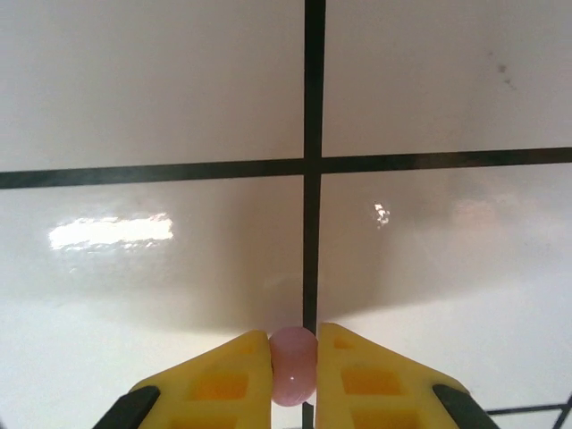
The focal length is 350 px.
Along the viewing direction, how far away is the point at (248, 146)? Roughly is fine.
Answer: It's 75 mm away.
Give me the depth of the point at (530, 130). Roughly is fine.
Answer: It's 79 mm away.
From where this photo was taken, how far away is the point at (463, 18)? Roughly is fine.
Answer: Roughly 67 mm.
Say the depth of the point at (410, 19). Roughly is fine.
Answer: Around 66 mm.
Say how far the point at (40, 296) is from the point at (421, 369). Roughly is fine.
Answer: 91 mm
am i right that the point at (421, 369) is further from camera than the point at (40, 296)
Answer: Nope
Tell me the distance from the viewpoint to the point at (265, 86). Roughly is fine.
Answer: Roughly 70 mm.
